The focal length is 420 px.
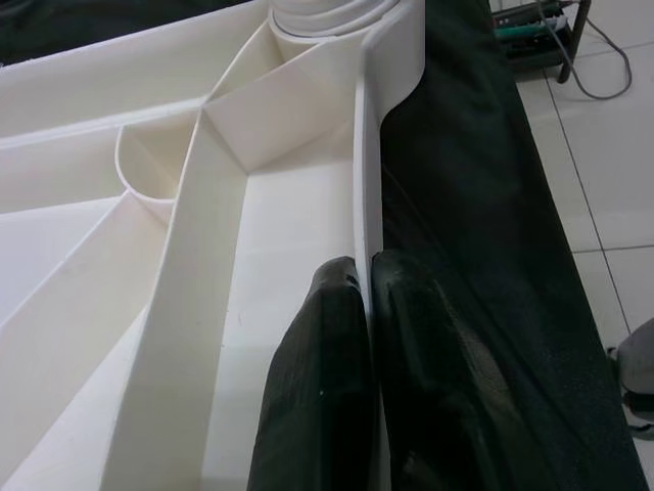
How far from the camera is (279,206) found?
161 millimetres

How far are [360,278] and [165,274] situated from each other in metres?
0.06

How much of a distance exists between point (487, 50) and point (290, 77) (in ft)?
0.27

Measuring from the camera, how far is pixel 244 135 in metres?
0.16

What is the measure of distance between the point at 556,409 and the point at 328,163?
11.3 centimetres

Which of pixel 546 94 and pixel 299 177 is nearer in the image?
pixel 299 177

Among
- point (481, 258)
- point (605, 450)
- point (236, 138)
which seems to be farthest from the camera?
point (236, 138)

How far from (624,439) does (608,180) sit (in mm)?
943

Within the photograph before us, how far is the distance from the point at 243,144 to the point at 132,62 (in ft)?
0.21

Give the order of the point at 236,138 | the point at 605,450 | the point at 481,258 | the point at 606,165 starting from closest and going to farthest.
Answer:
the point at 605,450, the point at 481,258, the point at 236,138, the point at 606,165

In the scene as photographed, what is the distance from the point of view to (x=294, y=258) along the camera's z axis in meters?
0.15

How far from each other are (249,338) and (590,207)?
927 mm

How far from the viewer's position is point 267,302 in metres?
0.14

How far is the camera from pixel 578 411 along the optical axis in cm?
10.1

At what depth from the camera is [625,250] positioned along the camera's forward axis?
809mm

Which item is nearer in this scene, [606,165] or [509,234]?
[509,234]

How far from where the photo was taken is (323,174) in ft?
0.54

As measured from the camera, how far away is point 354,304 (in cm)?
7.3

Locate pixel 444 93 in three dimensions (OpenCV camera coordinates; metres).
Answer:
(0.045, -0.057, 0.162)

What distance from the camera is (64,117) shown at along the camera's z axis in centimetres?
18.8

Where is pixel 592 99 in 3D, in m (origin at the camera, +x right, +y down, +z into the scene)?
(0.612, -0.326, 0.953)

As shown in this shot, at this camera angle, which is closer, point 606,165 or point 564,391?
point 564,391

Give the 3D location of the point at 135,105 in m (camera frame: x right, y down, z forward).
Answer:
(-0.084, -0.059, 0.180)
